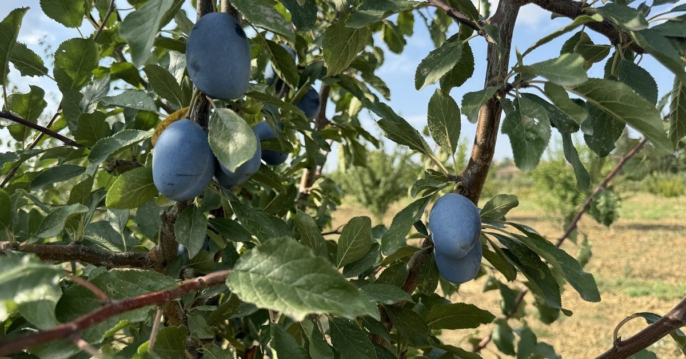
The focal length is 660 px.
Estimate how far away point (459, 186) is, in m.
0.474
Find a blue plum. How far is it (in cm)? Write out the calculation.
Pixel: (219, 57)
Edge pixels: (210, 13), (226, 99)
Apparent span = √((226 - 210)² + (99 - 13)²) = 87 px
True span ≈ 4.9 cm
Distance = focal length × true span / apparent span = 660 × 4.9 / 87 = 37.2 cm
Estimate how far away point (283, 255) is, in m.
0.300
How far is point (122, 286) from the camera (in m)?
0.332
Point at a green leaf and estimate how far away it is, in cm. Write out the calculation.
Pixel: (294, 282)
Edge pixels: (234, 266), (365, 301)
Apparent span = √((365 - 234)² + (301 - 266)²) = 136 px
True span ≈ 6.0 cm
Distance = focal length × true span / apparent span = 660 × 6.0 / 136 = 29.1 cm
